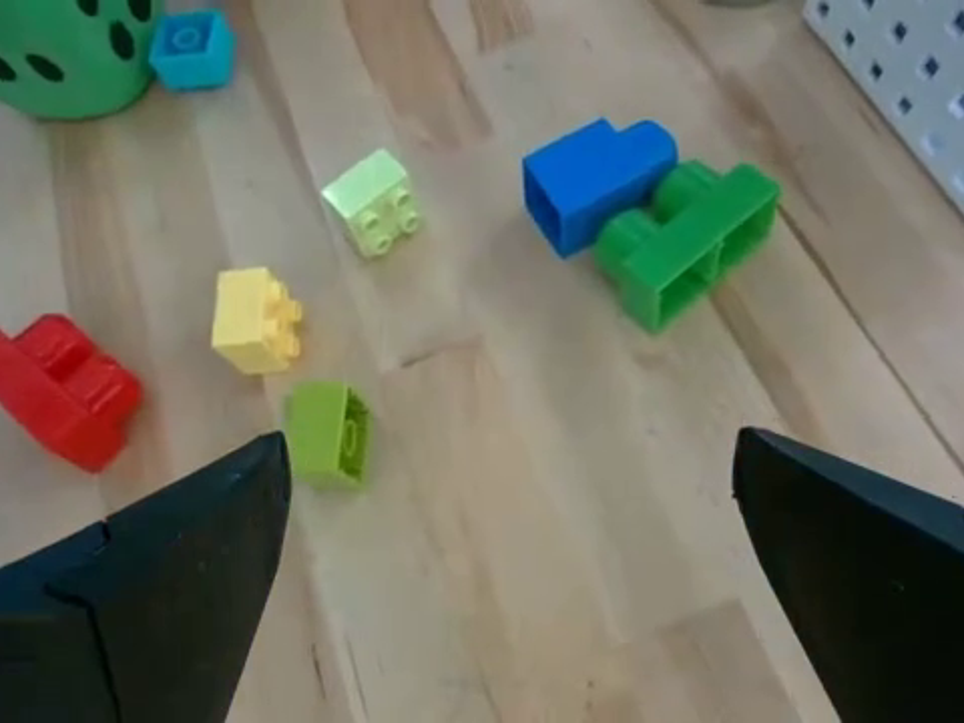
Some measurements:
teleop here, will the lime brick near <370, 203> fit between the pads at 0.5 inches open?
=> nope
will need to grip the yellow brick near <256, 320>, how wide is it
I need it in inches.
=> 1.4 inches
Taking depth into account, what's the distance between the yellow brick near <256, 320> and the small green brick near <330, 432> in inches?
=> 2.2 inches
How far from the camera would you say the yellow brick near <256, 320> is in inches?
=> 9.6 inches
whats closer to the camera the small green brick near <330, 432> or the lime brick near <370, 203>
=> the small green brick
